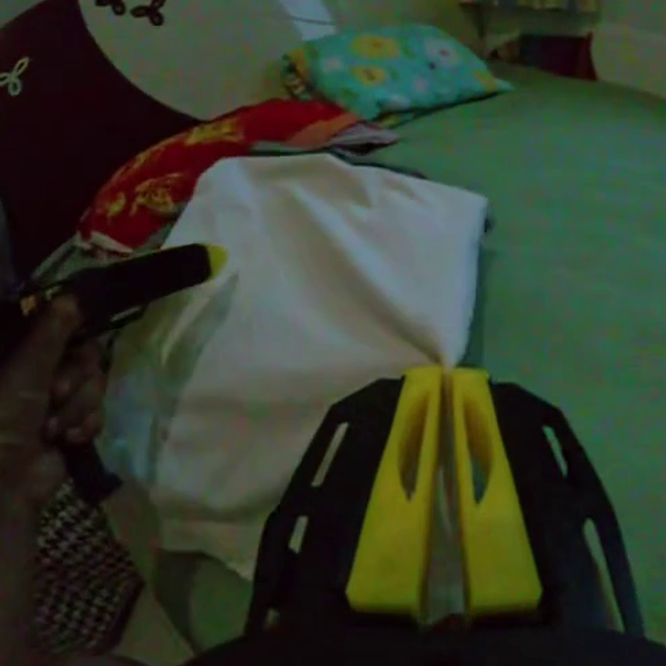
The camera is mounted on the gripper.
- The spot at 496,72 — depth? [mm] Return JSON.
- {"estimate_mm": 1370}
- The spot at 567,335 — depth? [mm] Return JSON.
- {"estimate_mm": 322}
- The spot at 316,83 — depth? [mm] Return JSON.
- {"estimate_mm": 987}
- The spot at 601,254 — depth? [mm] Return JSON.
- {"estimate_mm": 389}
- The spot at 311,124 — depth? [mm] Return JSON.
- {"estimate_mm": 853}
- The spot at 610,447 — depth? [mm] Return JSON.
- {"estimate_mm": 235}
